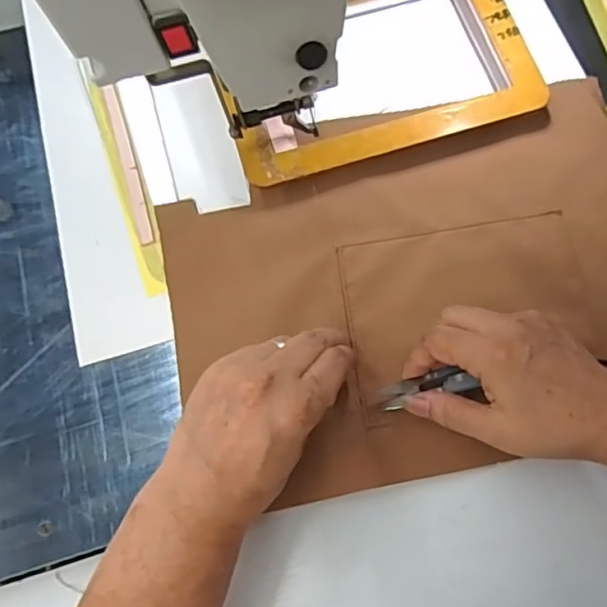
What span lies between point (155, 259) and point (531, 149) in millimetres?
294

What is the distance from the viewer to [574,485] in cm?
33.7

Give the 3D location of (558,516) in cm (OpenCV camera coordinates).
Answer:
(16.8, 14.1, 33.2)

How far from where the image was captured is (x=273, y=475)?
0.304 metres

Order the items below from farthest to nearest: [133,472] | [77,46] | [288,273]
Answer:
[288,273] > [133,472] > [77,46]

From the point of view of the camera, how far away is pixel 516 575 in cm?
32.4

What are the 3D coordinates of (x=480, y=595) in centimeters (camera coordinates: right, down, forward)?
(11.2, 18.7, 32.3)

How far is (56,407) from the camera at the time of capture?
408mm

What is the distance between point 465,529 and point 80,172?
0.394 meters

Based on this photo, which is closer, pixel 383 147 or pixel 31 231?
pixel 383 147

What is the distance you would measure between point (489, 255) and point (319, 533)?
22.7 cm

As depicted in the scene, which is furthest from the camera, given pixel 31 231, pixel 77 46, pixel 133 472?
pixel 31 231

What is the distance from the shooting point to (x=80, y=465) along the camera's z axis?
1.271 feet

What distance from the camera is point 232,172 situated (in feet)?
1.525

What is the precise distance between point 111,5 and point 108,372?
22.0 centimetres

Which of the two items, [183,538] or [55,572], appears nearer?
[183,538]

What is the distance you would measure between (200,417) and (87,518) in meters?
0.125

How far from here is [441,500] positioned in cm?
35.1

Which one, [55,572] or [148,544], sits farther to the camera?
[55,572]

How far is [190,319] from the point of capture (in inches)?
16.41

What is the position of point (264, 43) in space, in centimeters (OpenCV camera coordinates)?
(-1.8, -14.1, 34.0)

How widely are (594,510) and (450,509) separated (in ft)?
0.315

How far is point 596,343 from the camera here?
0.355 metres
